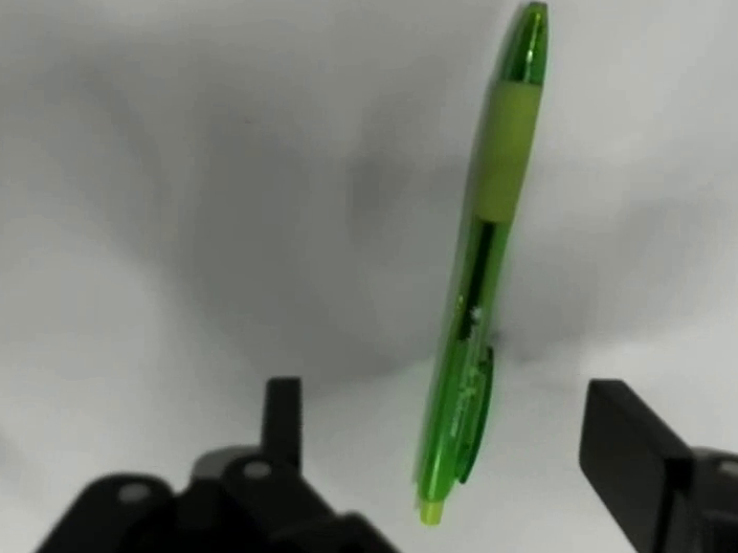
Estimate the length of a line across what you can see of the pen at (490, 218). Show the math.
Actual size ≈ 13.8 cm
Opposite edges: (436, 524), (529, 3)
Apparent size = √((529 - 436)² + (524 - 3)²) = 529 px
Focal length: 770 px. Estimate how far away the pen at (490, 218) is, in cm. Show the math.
Distance from the camera = focal length × actual size / apparent size = 770 × 13.8 / 529 = 20.1 cm
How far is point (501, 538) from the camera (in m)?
0.229
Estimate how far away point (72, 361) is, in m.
0.212
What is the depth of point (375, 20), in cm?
17.5
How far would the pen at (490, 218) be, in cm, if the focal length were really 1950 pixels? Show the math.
Distance from the camera = focal length × actual size / apparent size = 1950 × 13.8 / 529 = 50.9 cm
